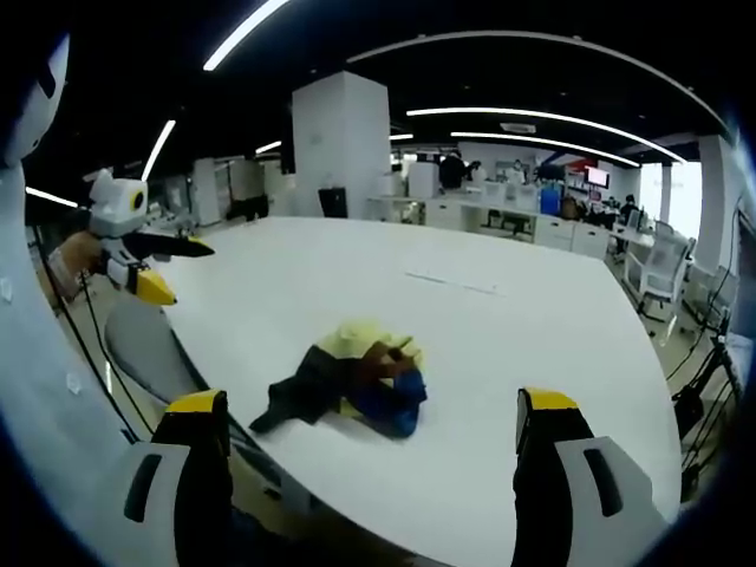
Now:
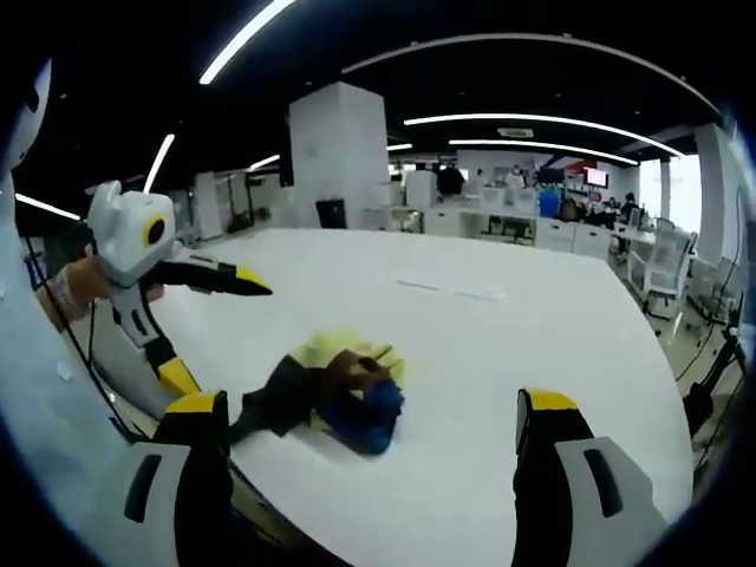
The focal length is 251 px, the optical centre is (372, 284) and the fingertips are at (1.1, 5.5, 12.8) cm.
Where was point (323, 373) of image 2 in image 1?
[354, 363]
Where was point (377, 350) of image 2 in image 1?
[398, 340]
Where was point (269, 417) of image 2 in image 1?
[299, 406]
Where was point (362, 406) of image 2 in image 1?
[391, 394]
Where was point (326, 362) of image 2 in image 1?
[362, 352]
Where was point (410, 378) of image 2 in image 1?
[428, 366]
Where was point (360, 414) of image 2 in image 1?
[389, 400]
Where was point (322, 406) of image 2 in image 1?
[353, 394]
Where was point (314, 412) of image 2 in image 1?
[345, 400]
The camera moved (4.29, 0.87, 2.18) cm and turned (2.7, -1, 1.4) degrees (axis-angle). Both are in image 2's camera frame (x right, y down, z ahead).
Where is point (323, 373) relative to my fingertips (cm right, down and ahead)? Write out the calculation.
Same point in image 1: (354, 363)
Lens distortion: too large to triangulate
Depth by eye ≈ 25.3 cm
Right of the camera ≈ -5.3 cm
Down from the camera ≈ 9.5 cm
Offset = (right, down, depth) − fingertips = (-5.3, 9.5, 25.3) − (1.1, 5.5, 12.8) = (-6.4, 4.0, 12.5) cm
Between the fingers? no
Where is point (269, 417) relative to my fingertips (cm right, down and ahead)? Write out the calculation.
Same point in image 1: (299, 406)
Lens distortion: too large to triangulate
Depth by eye ≈ 27.8 cm
Right of the camera ≈ -13.6 cm
Down from the camera ≈ 17.6 cm
Offset = (right, down, depth) − fingertips = (-13.6, 17.6, 27.8) − (1.1, 5.5, 12.8) = (-14.7, 12.1, 15.0) cm
Between the fingers? no
